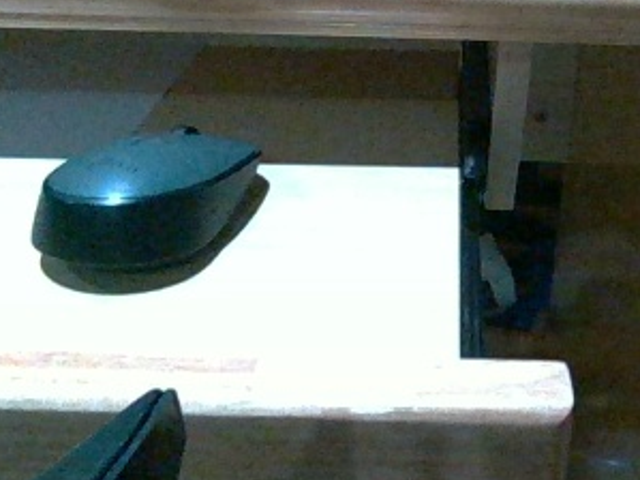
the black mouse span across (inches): 2.8
